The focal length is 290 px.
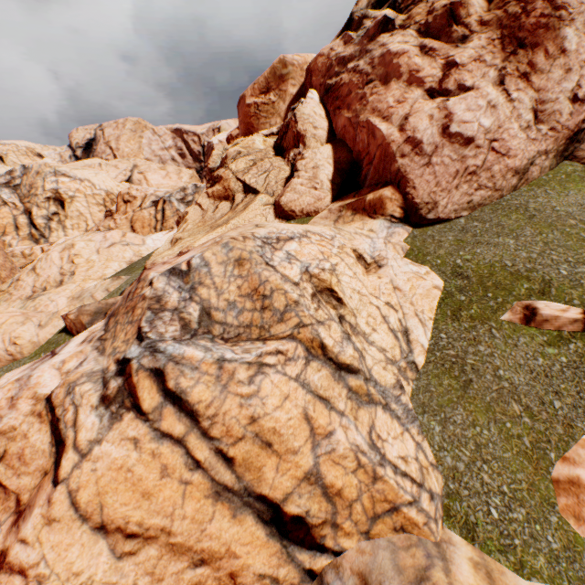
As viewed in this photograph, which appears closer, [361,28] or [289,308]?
[289,308]

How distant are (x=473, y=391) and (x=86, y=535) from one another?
16.1ft

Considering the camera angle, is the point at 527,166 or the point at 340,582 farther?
the point at 527,166

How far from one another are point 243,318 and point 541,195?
6.40 meters

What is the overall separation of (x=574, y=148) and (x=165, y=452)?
30.7ft

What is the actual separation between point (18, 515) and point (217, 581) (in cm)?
225

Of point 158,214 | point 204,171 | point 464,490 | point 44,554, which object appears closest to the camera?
point 44,554

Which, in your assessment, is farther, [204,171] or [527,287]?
[204,171]

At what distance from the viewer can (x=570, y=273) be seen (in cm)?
460

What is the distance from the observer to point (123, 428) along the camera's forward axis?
312cm

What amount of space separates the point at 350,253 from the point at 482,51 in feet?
19.0

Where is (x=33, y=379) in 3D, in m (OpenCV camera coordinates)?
(-3.18, 1.07, 3.59)

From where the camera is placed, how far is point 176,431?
3139 mm

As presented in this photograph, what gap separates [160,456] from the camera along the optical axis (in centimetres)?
308

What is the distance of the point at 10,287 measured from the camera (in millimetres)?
10188

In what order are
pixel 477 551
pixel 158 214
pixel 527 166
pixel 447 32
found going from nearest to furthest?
pixel 477 551 → pixel 527 166 → pixel 447 32 → pixel 158 214

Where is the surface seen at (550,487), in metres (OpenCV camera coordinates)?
(2.97, 2.25, 3.37)

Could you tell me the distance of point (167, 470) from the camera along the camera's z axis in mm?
3053

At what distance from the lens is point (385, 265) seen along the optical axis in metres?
5.62

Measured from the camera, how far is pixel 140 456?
3.07 metres

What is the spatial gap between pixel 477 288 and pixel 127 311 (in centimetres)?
551

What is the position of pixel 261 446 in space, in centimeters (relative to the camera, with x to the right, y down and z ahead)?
(-33, 165, 314)

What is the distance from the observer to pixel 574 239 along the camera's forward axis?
4957 mm
